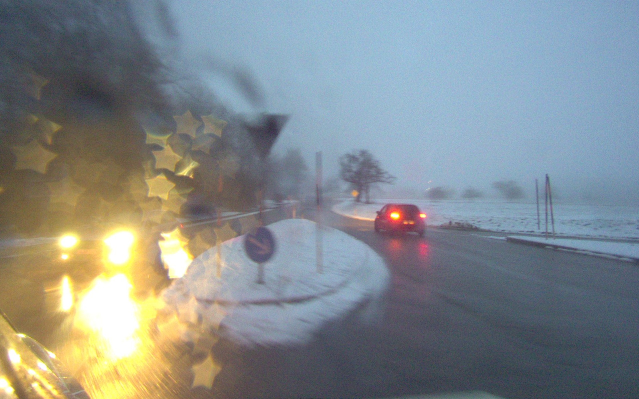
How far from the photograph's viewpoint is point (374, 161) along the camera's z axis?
5111 centimetres

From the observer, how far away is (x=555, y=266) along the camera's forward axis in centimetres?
791

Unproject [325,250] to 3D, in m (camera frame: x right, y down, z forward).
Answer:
(0.30, 1.42, 9.25)

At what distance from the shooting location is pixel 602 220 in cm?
1905

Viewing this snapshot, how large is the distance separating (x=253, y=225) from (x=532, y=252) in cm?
937

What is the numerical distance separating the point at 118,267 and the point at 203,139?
42.9 m

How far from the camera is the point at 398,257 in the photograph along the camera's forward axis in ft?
31.3

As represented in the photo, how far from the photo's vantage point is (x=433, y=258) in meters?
9.30

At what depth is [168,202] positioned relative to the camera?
3156cm

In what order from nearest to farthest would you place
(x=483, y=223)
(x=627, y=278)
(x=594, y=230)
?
(x=627, y=278)
(x=594, y=230)
(x=483, y=223)

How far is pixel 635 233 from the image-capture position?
1739 centimetres

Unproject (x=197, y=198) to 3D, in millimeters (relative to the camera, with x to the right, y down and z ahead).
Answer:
(-13842, -32, 39365)

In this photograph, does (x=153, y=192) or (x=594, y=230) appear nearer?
(x=594, y=230)

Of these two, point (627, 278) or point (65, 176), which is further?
point (65, 176)

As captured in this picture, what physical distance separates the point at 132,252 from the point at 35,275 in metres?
1.96

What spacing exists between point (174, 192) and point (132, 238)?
24109 mm

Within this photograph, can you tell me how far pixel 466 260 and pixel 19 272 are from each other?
11.2 metres

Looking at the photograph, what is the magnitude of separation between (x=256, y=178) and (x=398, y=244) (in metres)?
53.9

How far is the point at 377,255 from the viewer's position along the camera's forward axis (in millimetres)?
9643

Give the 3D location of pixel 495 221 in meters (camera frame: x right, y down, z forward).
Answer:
(12.31, 1.54, 22.55)

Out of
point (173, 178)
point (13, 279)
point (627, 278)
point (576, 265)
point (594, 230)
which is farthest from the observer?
point (173, 178)

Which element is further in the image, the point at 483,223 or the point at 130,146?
the point at 130,146

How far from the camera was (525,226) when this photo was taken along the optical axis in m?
20.8
